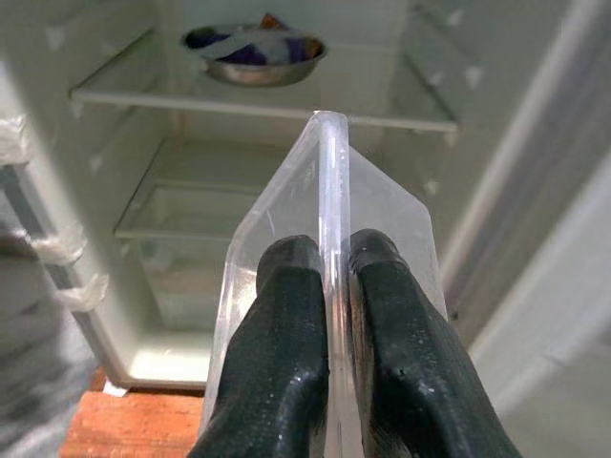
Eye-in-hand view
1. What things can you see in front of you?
An open fridge, shelves, a metal bowl with packets
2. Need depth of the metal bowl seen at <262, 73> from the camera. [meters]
0.400 m
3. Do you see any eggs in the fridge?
No
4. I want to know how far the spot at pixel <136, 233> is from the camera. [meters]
0.492 m
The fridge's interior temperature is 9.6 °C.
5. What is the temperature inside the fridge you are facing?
9.6 °C
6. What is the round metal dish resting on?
The upper fridge shelf
